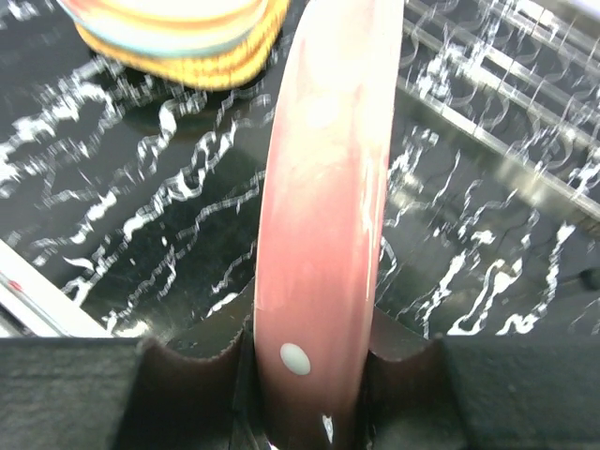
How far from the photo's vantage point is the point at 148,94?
0.375m

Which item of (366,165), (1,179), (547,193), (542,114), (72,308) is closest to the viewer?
(366,165)

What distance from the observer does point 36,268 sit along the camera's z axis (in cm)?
29.2

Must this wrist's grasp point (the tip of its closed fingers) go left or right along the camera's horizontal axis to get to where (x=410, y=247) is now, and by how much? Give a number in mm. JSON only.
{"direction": "right", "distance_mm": 105}

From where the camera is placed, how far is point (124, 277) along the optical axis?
30.1 cm

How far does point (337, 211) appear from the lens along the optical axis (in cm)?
7.9

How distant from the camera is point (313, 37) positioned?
86mm

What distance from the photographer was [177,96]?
0.380m

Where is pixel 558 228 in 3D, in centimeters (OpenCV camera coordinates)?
(27.8, -0.1, 39.7)

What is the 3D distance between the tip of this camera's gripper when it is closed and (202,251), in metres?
0.192

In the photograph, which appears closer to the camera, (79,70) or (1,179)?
(1,179)

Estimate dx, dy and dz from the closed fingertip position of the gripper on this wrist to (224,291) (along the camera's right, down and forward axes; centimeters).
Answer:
(-2.5, 0.2, -2.4)

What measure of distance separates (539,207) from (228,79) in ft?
1.190

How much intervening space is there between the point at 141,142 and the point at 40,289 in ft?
0.509

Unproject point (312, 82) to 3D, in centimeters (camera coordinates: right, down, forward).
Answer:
(0.2, -3.4, 8.3)

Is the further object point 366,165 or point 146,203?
point 146,203

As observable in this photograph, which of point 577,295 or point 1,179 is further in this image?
point 577,295

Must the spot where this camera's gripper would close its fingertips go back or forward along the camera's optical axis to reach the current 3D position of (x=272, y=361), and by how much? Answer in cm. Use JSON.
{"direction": "back", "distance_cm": 6.2}

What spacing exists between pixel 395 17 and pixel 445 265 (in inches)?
11.97

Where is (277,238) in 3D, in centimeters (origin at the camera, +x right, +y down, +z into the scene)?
(-0.6, 0.2, 8.4)

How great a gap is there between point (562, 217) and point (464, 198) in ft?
0.391

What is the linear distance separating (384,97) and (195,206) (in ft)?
0.917

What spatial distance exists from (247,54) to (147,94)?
0.110 m

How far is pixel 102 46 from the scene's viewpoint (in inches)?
13.85

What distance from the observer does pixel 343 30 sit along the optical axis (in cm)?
8.3

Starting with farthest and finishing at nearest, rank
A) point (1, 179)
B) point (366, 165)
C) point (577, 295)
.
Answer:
point (577, 295)
point (1, 179)
point (366, 165)

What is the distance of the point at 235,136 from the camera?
0.373 m
